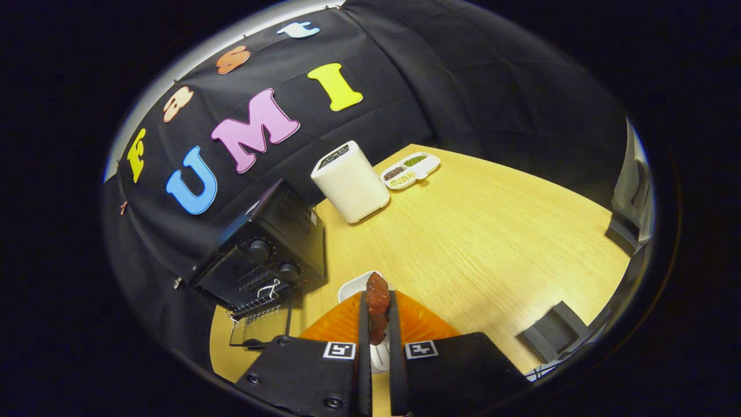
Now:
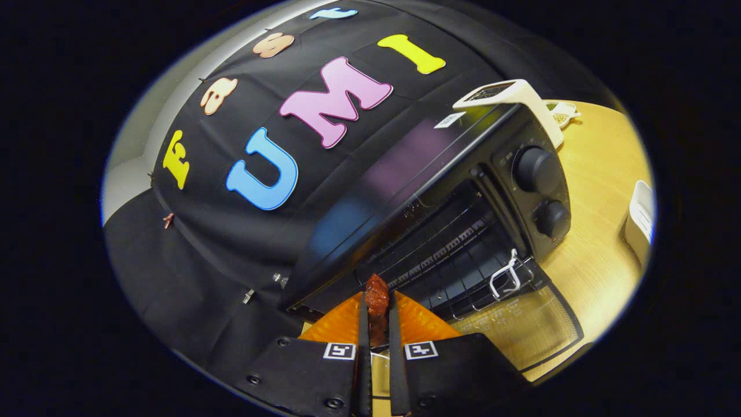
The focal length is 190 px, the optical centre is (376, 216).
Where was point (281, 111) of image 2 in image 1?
[212, 135]
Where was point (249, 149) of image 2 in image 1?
[185, 163]
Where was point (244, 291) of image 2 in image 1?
[174, 277]
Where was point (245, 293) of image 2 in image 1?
[174, 280]
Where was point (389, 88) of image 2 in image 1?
[296, 125]
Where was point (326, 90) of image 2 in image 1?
[248, 122]
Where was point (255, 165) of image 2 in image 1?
[187, 177]
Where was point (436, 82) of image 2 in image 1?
[345, 119]
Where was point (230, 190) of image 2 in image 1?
[168, 193]
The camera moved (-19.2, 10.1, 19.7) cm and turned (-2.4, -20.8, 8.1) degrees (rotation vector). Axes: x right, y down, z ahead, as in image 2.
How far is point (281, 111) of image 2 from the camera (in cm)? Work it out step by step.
Same point in image 1: (212, 135)
Lens distortion: too large to triangulate
Depth ≈ 55.9 cm
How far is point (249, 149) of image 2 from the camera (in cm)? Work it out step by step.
Same point in image 1: (185, 163)
Lens distortion: too large to triangulate
Depth ≈ 60.3 cm
